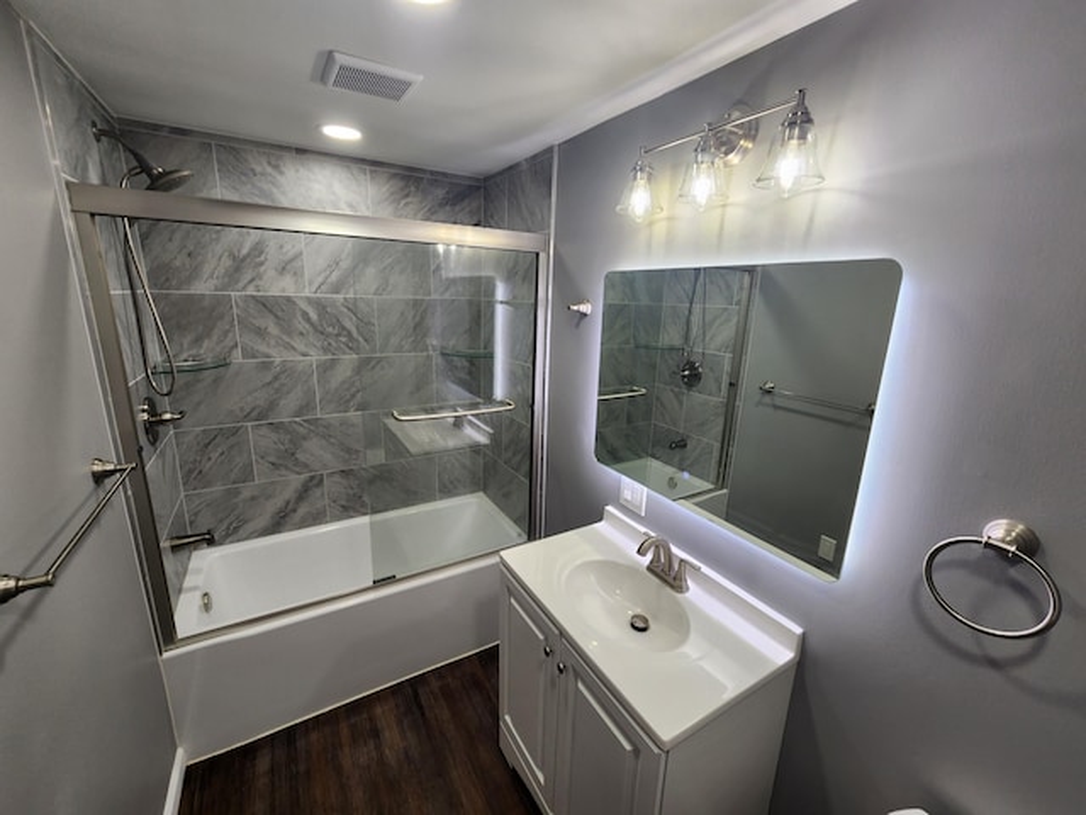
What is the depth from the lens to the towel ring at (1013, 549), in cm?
77.3
